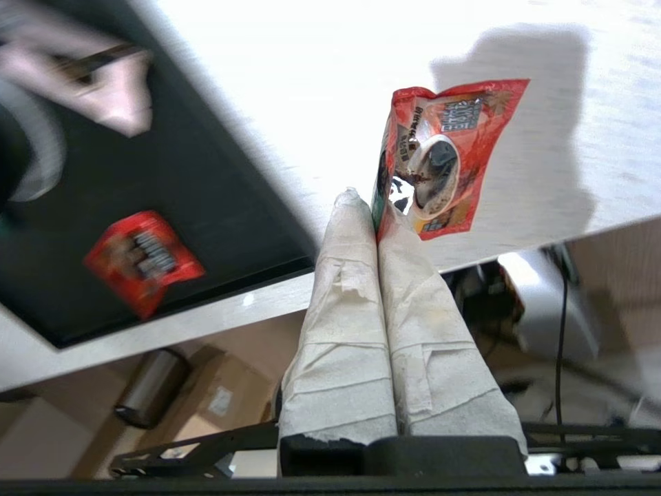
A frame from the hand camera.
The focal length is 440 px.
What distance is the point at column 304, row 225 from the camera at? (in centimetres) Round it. 27cm
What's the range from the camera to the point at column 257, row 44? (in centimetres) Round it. 20cm
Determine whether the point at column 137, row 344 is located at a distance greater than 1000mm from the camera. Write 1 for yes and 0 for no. 0
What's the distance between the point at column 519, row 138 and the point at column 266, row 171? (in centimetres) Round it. 13cm
